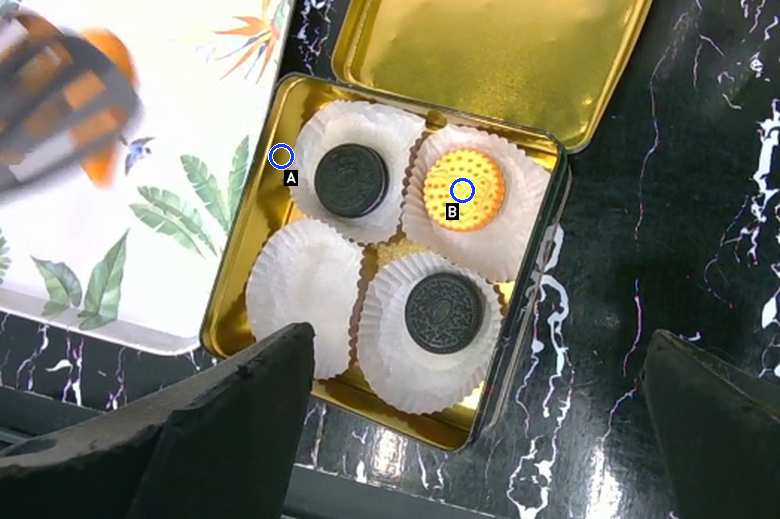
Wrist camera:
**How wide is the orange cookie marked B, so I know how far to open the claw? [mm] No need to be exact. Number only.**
48

